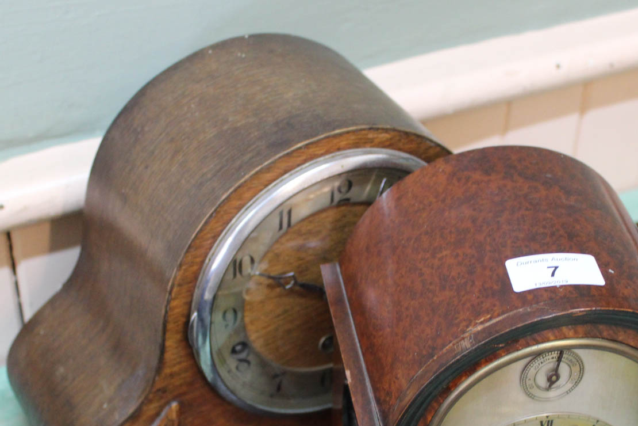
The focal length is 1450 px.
[request] would the subsidiary dial at (552, 374) be more than 2 in across
[reply] No.
[request] Can you tell how far the brass bezel at (492, 369) is from the camera?
[reply] 24.5 in.
[request] How much length does the clock dial at (283, 282) have?
[reply] 5.5 in.
[request] Roughly how long would you say the auction label is?
[reply] 1.6 in.
[request] At what distance from the camera does the clock dial at (283, 282) appear?
[reply] 29.3 in.
